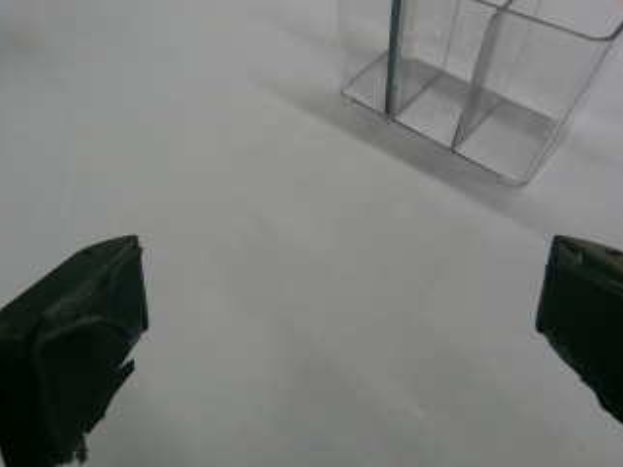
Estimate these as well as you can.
At what distance from the camera does the stick at (394, 59) appear?
Answer:
0.223 metres
Tell me the distance from the viewpoint to the box at (493, 88).
Answer:
0.198 metres
Could you tell me how far apart the stick at (394, 59) and the box at (493, 88) really are?
Answer:
0.054 metres
Please determine how far apart pixel (581, 431) and pixel (403, 425) are.
Answer:
0.067 metres
How far back from the lens is pixel (150, 141)?
Answer:
0.264 metres
What is the depth value of pixel (403, 425)?
Answer:
0.169 metres
